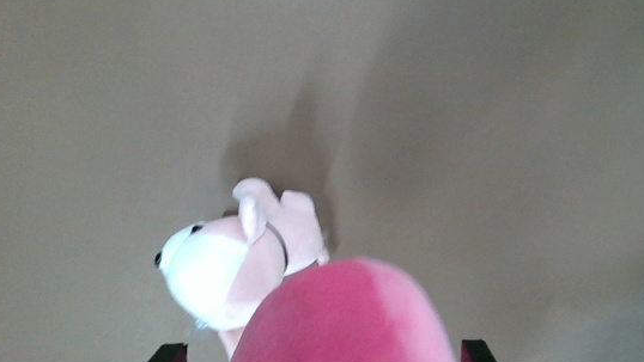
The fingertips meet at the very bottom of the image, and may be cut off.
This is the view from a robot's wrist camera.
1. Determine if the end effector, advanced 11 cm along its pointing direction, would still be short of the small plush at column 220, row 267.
Yes
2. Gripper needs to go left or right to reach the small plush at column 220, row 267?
left
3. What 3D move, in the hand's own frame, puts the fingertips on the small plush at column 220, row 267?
10.5 cm to the left, then 4.5 cm down, then 24.1 cm forward
